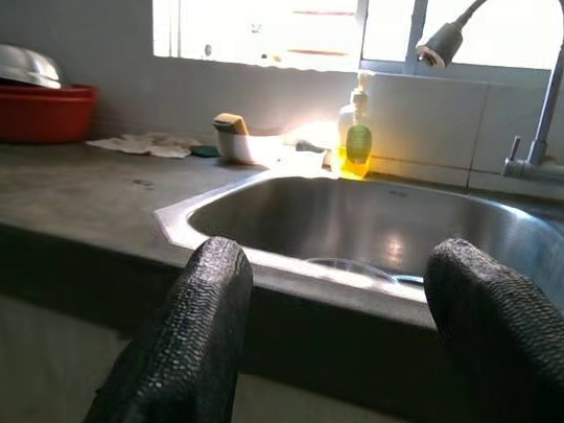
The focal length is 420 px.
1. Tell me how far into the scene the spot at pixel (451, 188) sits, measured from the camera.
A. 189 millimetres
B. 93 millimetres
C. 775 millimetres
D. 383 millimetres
C. 775 millimetres
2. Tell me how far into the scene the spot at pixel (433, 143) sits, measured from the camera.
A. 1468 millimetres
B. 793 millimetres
B. 793 millimetres
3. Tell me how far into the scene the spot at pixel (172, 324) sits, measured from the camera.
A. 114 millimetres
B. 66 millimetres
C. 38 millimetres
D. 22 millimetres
B. 66 millimetres
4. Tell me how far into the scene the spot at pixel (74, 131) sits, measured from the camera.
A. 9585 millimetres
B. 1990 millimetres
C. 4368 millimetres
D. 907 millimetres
D. 907 millimetres
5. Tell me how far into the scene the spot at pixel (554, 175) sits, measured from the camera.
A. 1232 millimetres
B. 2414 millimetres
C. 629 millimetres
C. 629 millimetres
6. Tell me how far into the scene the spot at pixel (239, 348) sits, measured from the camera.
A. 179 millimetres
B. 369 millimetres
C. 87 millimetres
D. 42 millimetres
C. 87 millimetres
